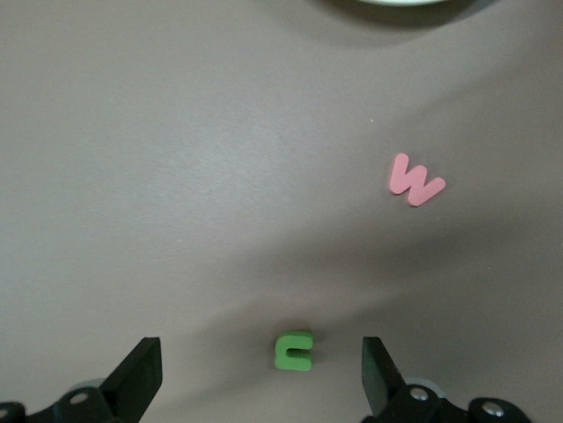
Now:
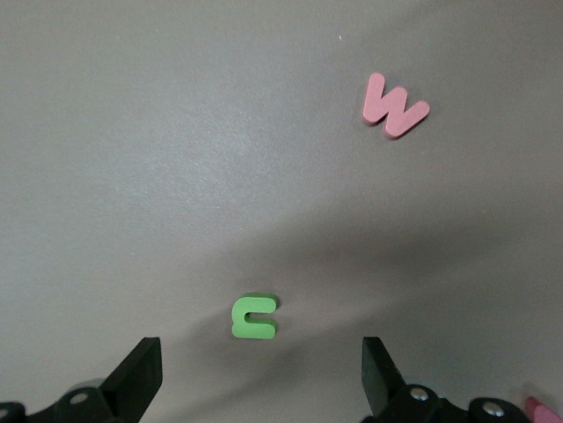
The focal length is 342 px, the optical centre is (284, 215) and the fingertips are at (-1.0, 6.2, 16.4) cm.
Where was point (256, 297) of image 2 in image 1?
[296, 336]
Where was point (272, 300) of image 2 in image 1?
[309, 338]
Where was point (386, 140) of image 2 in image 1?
[408, 207]
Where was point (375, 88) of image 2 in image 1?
[400, 166]
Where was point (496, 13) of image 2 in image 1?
[502, 104]
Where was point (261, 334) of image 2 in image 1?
[299, 367]
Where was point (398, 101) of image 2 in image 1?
[419, 177]
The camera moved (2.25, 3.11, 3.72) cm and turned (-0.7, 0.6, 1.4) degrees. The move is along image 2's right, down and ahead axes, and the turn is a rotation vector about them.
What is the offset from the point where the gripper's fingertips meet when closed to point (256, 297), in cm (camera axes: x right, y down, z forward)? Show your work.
Same point in image 1: (296, 336)
Lens distortion: small
Corrected for the turn = (296, 336) rotated by (0.7, -0.6, -1.4) degrees = (295, 331)
Disparity in x = 295 - 256 = 39 px
Pixels from centre = 295 - 284 = 11 px
Depth = (focal length * move right - pixels from centre * move ahead) / disparity = (342 * 2.25 - 11 * 3.72) / 39 = (769.5 - 40.92) / 39 = 728.58 / 39 = 18.7 cm
Right of the camera = (x - centre x) * depth / focal length = (256 - 284) * 18.7 / 342 = -1.5 cm
Down from the camera = (y - centre y) * depth / focal length = (297 - 215) * 18.7 / 342 = 4.5 cm
Offset = (right, down, depth) - fingertips = (-1.5, 4.5, 18.7) - (-1.0, 6.2, 16.4) = (-0.5, -1.7, 2.3) cm
Between the fingers? no
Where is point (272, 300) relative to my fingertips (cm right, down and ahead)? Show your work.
Same point in image 1: (309, 338)
Lens distortion: small
Corrected for the turn = (309, 338) rotated by (0.7, -0.6, -1.4) degrees = (308, 333)
Disparity in x = 308 - 272 = 36 px
Pixels from centre = 308 - 284 = 24 px
Depth = (focal length * move right - pixels from centre * move ahead) / disparity = (342 * 2.25 - 24 * 3.72) / 36 = (769.5 - 89.28) / 36 = 680.22 / 36 = 18.9 cm
Right of the camera = (x - centre x) * depth / focal length = (272 - 284) * 18.9 / 342 = -0.7 cm
Down from the camera = (y - centre y) * depth / focal length = (300 - 215) * 18.9 / 342 = 4.7 cm
Offset = (right, down, depth) - fingertips = (-0.7, 4.7, 18.9) - (-1.0, 6.2, 16.4) = (0.3, -1.5, 2.5) cm
Between the fingers? no
